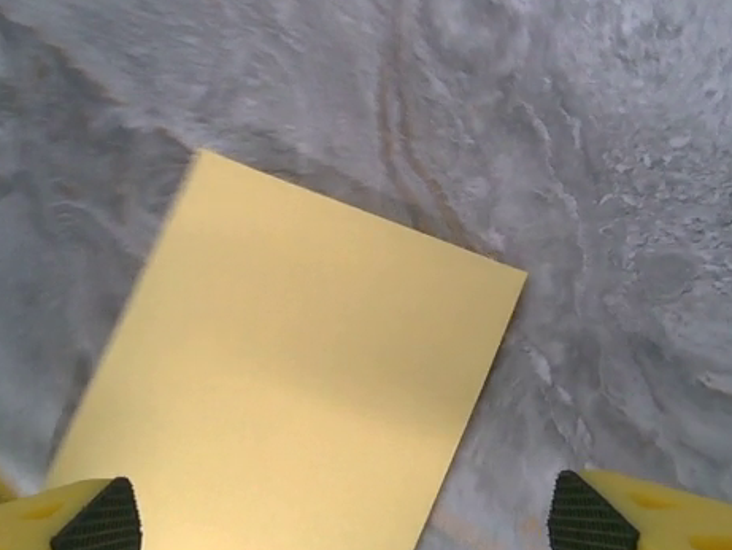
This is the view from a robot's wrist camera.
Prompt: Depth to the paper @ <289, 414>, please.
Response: approximately 17.3cm

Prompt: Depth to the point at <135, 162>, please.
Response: approximately 20.8cm

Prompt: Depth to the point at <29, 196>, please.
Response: approximately 22.3cm

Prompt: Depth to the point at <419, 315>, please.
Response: approximately 16.6cm

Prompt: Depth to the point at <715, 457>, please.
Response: approximately 13.8cm

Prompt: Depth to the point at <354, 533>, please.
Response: approximately 16.2cm

